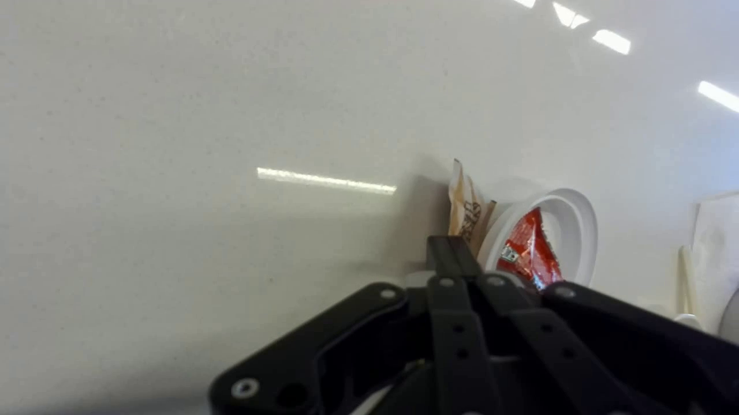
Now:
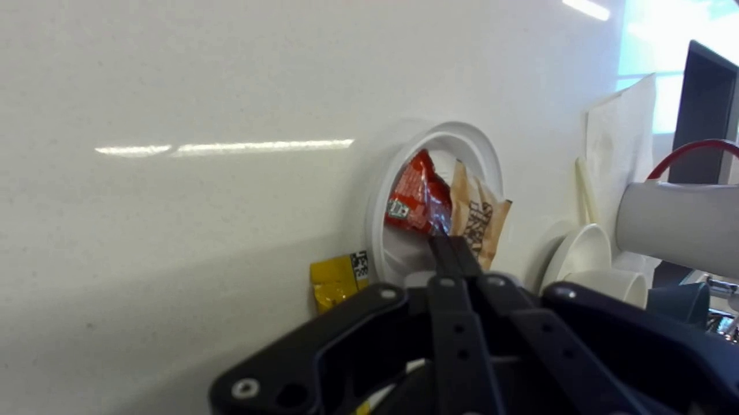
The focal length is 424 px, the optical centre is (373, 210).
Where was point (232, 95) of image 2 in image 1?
[395, 139]
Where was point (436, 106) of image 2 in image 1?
[548, 173]
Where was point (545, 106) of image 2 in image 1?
[654, 190]
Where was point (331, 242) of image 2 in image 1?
hidden
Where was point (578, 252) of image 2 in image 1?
hidden
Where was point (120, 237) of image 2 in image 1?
[304, 224]
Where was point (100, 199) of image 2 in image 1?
[299, 195]
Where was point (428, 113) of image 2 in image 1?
[540, 177]
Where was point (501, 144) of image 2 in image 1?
[603, 216]
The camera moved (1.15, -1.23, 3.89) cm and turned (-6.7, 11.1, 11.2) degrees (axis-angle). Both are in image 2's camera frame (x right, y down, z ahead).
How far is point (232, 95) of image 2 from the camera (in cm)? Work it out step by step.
Same point in image 1: (395, 139)
Lens distortion: small
Corrected for the turn = (395, 139) rotated by (6.7, -11.1, -11.2) degrees = (292, 91)
Shift in x = 292 - 232 = 60 px
Pixels from centre = 292 - 373 = -81 px
Depth = (focal length * move right - pixels from centre * move ahead) / shift = (424 * 1.15 - (-81) * 3.89) / 60 = (487.6 - (-315.09)) / 60 = 802.69 / 60 = 13.4 cm
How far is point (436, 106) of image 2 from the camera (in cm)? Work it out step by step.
Same point in image 1: (548, 173)
Lens distortion: small
Corrected for the turn = (548, 173) rotated by (6.7, -11.1, -11.2) degrees = (446, 101)
Shift in x = 446 - 436 = 10 px
Pixels from centre = 446 - 373 = 73 px
Depth = (focal length * move right - pixels from centre * move ahead) / shift = (424 * 1.15 - 73 * 3.89) / 10 = (487.6 - 283.97) / 10 = 203.63 / 10 = 20.4 cm
